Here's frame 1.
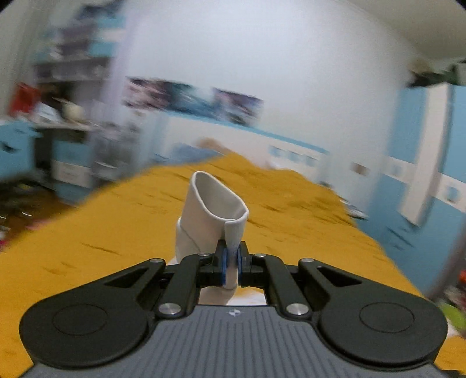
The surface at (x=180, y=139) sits 1.89 metres from the camera.
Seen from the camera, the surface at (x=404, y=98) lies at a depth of 1.65 metres.
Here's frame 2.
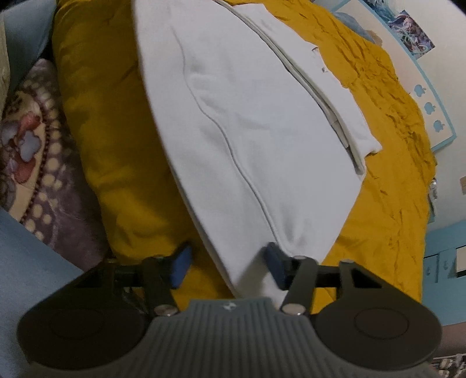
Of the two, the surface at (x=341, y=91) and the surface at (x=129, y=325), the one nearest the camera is the surface at (x=129, y=325).
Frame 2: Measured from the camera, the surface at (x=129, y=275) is 0.08 metres away.
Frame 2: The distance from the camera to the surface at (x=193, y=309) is 0.06 metres.
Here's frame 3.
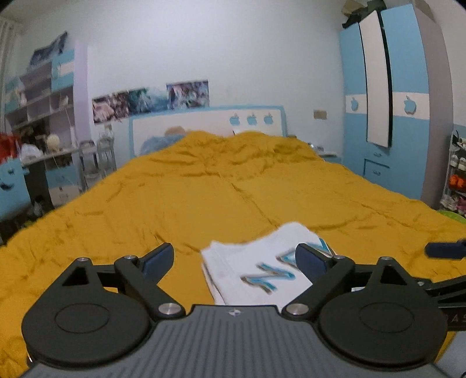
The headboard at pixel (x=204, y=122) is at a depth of 2.02 metres.
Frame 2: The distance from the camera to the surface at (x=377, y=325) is 0.04 metres.
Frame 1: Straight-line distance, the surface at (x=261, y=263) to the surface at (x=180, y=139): 1.93 metres.
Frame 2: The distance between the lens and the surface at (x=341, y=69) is 0.66 metres.
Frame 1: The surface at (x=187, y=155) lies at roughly 1.49 metres from the camera.
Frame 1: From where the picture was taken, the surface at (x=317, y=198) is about 1.49 metres away.
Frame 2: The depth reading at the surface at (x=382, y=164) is 0.48 metres.
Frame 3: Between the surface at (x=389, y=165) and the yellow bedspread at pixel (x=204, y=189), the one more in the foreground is the yellow bedspread at pixel (x=204, y=189).
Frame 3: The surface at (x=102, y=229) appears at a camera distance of 0.59 metres.
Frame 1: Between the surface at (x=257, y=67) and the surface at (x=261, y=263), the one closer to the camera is the surface at (x=261, y=263).
